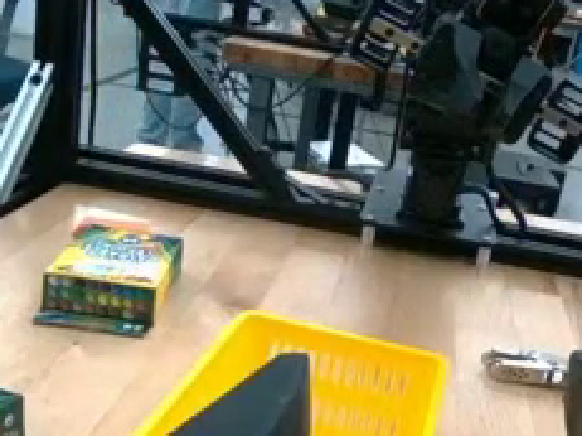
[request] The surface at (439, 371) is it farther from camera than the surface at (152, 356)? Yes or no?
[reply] No
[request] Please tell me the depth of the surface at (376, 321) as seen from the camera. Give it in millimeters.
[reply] About 583 millimetres
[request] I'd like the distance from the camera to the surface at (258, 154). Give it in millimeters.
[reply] About 764 millimetres
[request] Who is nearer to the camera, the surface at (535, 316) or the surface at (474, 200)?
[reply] The surface at (535, 316)
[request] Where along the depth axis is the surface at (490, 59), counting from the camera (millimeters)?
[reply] About 571 millimetres
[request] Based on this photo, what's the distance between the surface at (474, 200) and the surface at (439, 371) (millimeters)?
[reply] About 432 millimetres
